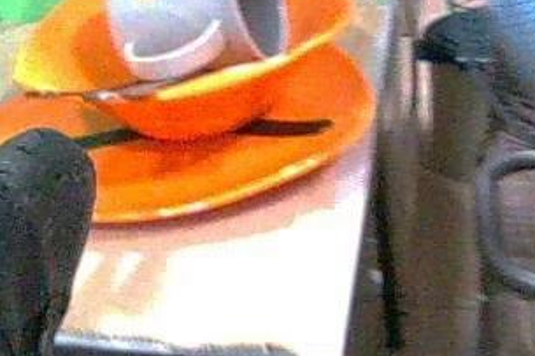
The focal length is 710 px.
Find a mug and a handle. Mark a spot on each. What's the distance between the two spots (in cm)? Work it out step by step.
Mug: pixel (199, 4), depth ≈ 35.8 cm
Handle: pixel (199, 51), depth ≈ 34.4 cm
Gap in the image plane ≈ 2.5 cm
Depth gap = 35.8 - 34.4 = 1.4 cm
Straight-line distance = √(gap in the image plane² + depth gap²) = √(2.5² + 1.4²) = 2.9 cm
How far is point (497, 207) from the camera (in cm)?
70.0
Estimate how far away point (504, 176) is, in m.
0.74
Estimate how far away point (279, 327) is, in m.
0.25
